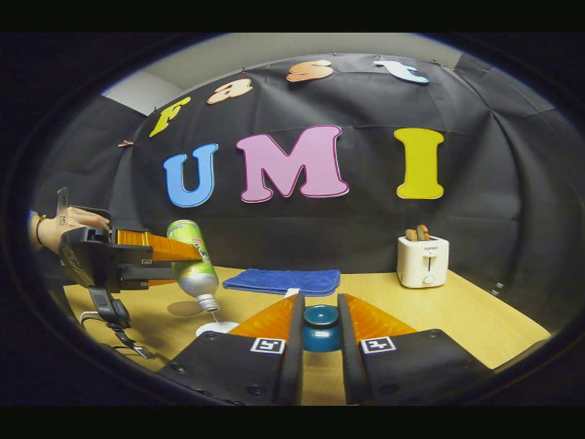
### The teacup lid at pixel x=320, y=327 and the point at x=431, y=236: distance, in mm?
That's roughly 467 millimetres.

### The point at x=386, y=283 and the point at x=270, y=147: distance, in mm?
That's roughly 550 millimetres.

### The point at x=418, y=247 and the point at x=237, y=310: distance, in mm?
That's roughly 432 millimetres.

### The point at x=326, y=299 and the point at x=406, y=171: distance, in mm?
That's roughly 436 millimetres.

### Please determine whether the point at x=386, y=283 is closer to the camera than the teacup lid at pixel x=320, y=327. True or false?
false

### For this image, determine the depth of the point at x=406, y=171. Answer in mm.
418 millimetres.

